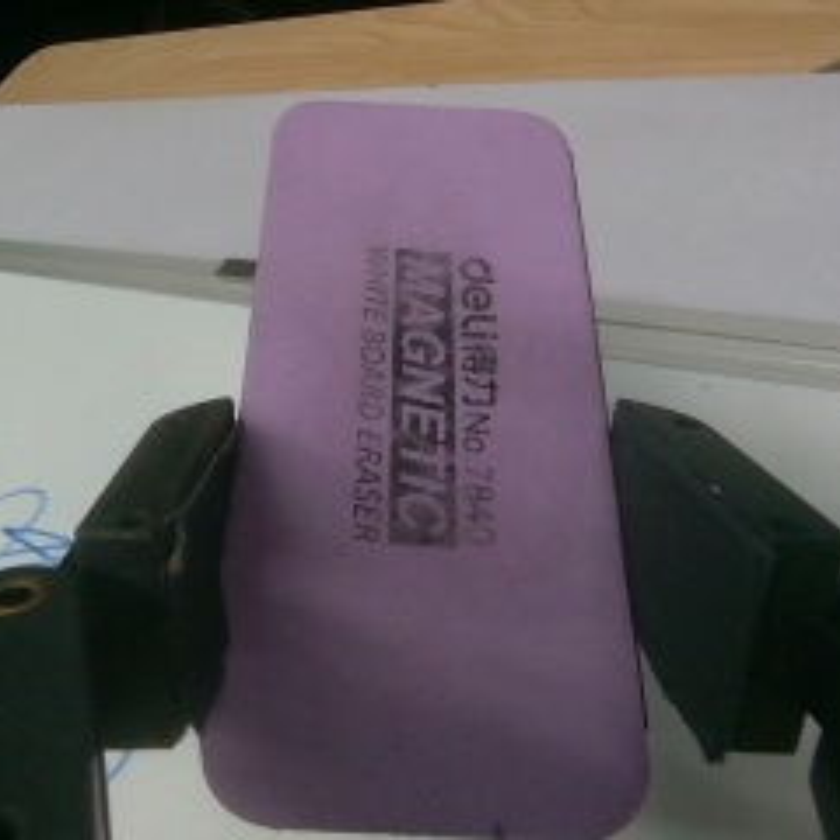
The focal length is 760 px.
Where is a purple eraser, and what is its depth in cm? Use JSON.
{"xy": [425, 708], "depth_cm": 8.3}
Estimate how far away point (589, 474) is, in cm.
9.4
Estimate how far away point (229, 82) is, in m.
0.400
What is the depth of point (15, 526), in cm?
24.1
